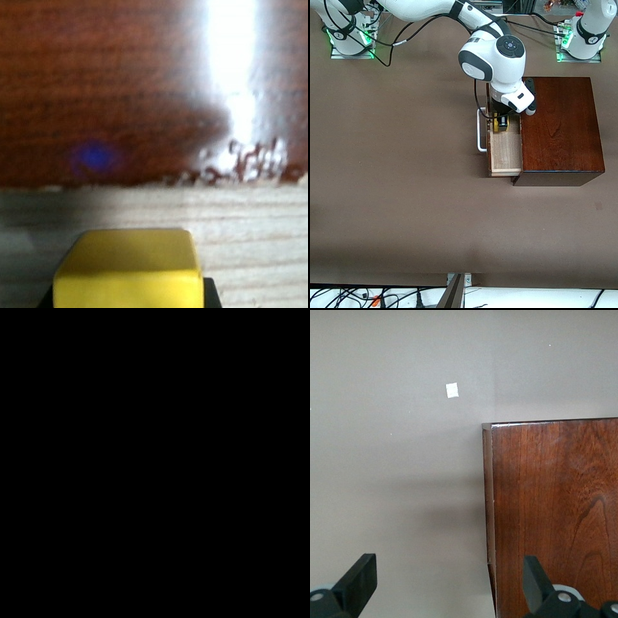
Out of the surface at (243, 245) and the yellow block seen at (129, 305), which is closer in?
the yellow block seen at (129, 305)
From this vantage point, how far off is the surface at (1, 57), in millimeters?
about 76 millimeters
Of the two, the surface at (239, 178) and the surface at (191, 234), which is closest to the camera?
the surface at (239, 178)
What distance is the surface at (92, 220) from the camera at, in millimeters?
about 168 millimeters
